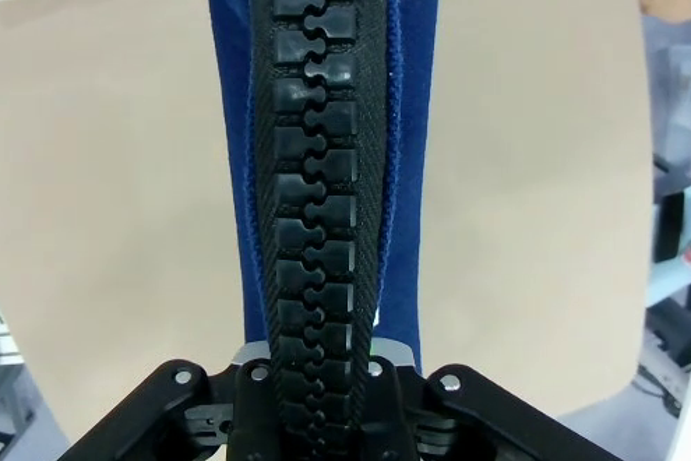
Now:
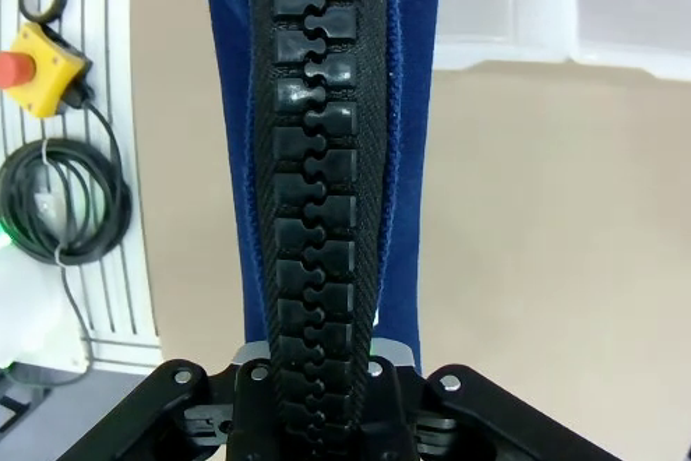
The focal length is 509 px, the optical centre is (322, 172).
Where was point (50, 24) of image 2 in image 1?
out of view
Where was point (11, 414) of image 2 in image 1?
[0, 446]
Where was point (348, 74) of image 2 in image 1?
moved
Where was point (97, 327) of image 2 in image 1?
out of view
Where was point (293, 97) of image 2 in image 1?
moved
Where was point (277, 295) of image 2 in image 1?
on the gripper
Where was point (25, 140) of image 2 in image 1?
out of view
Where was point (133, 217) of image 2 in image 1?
out of view
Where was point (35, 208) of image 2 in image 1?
out of view
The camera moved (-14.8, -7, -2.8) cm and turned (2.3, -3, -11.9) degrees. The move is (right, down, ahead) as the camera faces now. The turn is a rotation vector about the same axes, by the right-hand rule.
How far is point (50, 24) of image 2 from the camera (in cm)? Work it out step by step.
In image 1: out of view, so can't triangulate
Estimated depth: about 49.8 cm
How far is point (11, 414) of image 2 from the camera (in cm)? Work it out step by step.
In image 1: (0, 446)
Lens distortion: too large to triangulate
Estimated depth: about 135.5 cm
